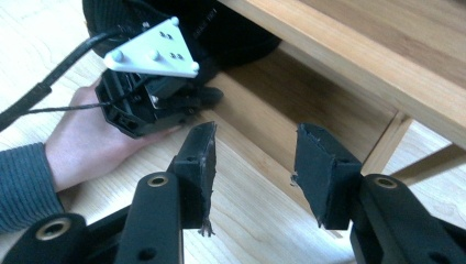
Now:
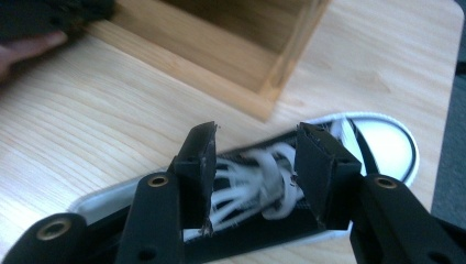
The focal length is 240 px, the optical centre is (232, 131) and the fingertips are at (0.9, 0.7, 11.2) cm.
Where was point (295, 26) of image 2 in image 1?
[376, 142]
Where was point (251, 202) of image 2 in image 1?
out of view
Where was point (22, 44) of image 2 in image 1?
[153, 135]
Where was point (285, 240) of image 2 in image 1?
out of view
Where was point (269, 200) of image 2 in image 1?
out of view
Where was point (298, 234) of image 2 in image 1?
out of view
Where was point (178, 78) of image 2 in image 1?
[266, 176]
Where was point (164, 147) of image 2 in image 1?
[246, 243]
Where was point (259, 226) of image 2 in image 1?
out of view
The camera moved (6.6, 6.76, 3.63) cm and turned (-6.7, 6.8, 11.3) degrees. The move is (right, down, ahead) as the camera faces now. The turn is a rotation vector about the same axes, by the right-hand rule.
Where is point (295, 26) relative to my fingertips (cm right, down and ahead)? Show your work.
Same point in image 1: (376, 142)
Lens distortion: small
With the camera's turn undone = (376, 142) rotated by (6.7, -6.8, -11.3) degrees = (337, 90)
Disparity in y = 90 - 26 = 64 px
Pixels from centre = 90 - 131 = -41 px
Depth = (focal length * move down - pixels from centre * move ahead) / disparity = (240 * 6.76 - (-41) * 3.63) / 64 = (1622.4 - (-148.83)) / 64 = 1771.23 / 64 = 27.7 cm
Right of the camera = (x - centre x) * depth / focal length = (295 - 232) * 27.7 / 240 = 7.3 cm
Down from the camera = (y - centre y) * depth / focal length = (26 - 131) * 27.7 / 240 = -12.1 cm
From the fingertips = (right, down, depth) - fingertips = (7.3, -12.1, 27.7) - (0.9, 0.7, 11.2) = (6.4, -12.8, 16.5) cm
Between the fingers? no
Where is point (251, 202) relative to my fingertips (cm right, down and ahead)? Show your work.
Same point in image 1: out of view, so can't triangulate
Depth by eye ≈ 17.0 cm
Right of the camera = (x - centre x) * depth / focal length = (251 - 232) * 17.0 / 240 = 1.3 cm
Down from the camera = (y - centre y) * depth / focal length = (202 - 131) * 17.0 / 240 = 5.0 cm
From the fingertips = (right, down, depth) - fingertips = (1.3, 5.0, 17.0) - (0.9, 0.7, 11.2) = (0.4, 4.3, 5.8) cm
Between the fingers? no
